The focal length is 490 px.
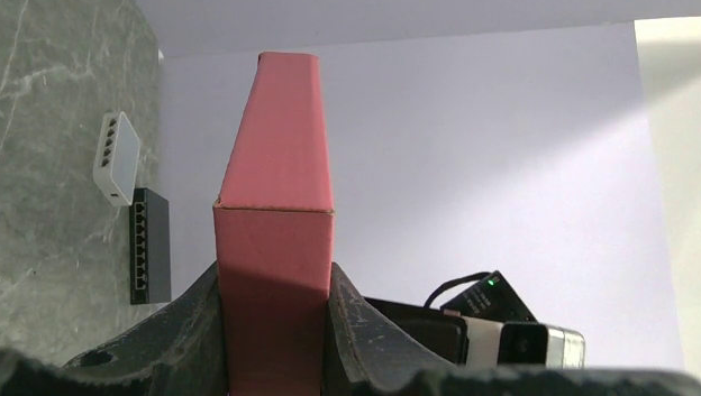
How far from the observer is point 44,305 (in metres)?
0.414

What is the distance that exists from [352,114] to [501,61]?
29.7 cm

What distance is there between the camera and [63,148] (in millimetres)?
471

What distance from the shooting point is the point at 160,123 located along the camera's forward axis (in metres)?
0.863

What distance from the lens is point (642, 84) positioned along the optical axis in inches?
37.33

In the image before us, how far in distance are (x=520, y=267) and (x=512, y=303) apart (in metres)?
0.545

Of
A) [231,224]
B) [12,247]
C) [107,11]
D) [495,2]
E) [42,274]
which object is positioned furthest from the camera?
[495,2]

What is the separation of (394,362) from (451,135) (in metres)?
0.853

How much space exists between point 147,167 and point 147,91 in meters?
0.126

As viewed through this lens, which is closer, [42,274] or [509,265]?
[42,274]

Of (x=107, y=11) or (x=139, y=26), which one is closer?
(x=107, y=11)

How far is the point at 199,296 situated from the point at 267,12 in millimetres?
785

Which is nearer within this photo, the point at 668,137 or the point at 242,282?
the point at 242,282

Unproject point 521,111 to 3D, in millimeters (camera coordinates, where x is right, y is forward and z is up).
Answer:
(308, 919, 156)

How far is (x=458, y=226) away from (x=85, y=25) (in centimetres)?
64.5

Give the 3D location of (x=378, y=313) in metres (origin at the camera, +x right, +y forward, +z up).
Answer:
(0.005, 0.100, -0.024)

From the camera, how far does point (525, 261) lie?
86.6cm

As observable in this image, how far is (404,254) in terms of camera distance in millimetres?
848

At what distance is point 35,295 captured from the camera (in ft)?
1.310

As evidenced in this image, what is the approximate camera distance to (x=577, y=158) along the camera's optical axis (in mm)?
911

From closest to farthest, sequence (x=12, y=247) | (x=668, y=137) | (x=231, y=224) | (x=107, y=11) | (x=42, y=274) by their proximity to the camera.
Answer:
(x=231, y=224) → (x=12, y=247) → (x=42, y=274) → (x=107, y=11) → (x=668, y=137)

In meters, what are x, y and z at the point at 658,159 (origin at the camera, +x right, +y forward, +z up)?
(0.589, 0.992, 0.072)

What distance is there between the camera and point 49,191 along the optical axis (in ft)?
1.439
